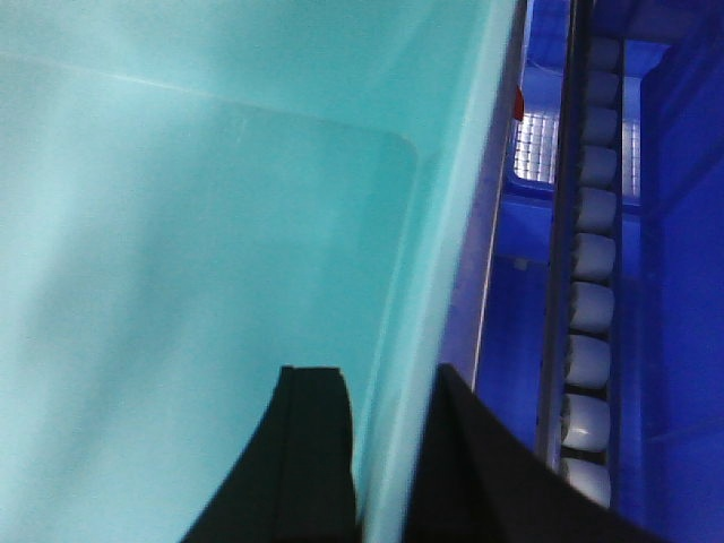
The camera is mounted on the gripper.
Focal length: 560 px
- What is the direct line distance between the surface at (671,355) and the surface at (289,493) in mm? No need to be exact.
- roughly 301 millimetres
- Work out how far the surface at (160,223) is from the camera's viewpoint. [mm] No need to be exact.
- roughly 207 millimetres
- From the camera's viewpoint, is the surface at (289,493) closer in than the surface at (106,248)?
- yes
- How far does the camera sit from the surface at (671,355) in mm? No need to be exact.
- roughly 314 millimetres
